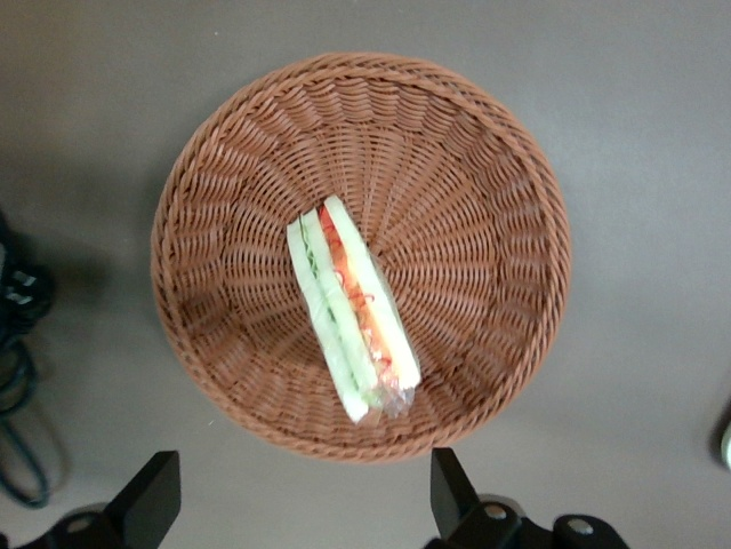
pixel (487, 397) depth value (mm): 337
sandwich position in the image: (348, 310)
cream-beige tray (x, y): not in view
